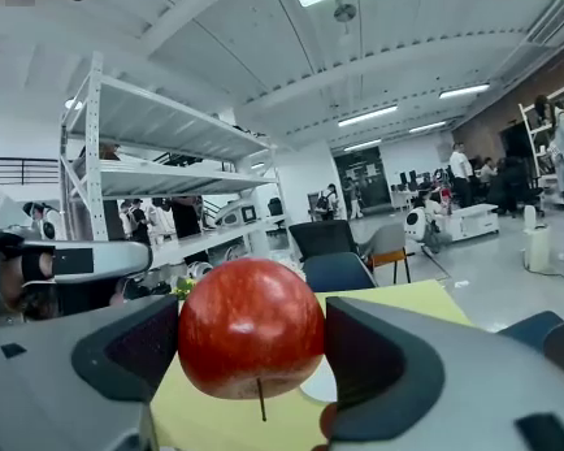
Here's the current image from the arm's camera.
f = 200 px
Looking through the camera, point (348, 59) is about 83.6 in away.
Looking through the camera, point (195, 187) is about 60.5 in away.
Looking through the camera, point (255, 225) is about 64.6 in away.
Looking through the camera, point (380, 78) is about 110.7 in away.
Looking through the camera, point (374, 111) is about 132.2 in away.
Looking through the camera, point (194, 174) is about 40.7 in away.
